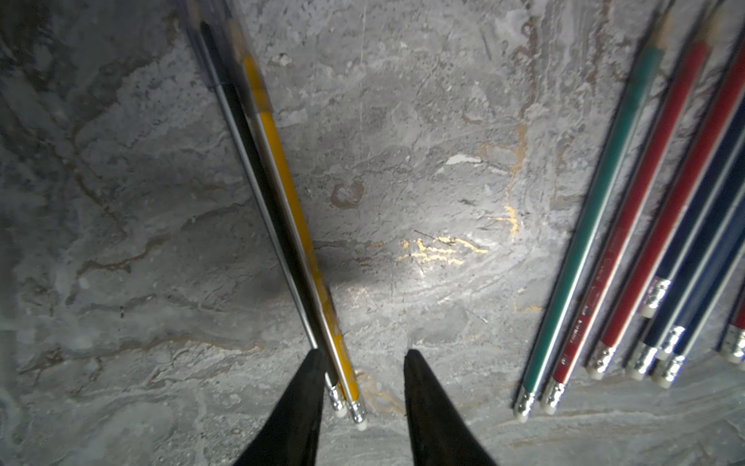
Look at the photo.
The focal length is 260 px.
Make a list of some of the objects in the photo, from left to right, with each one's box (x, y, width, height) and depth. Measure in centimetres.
1. green pencil: [514, 9, 158, 413], 10.2 cm
2. red pencil: [542, 12, 175, 402], 12.2 cm

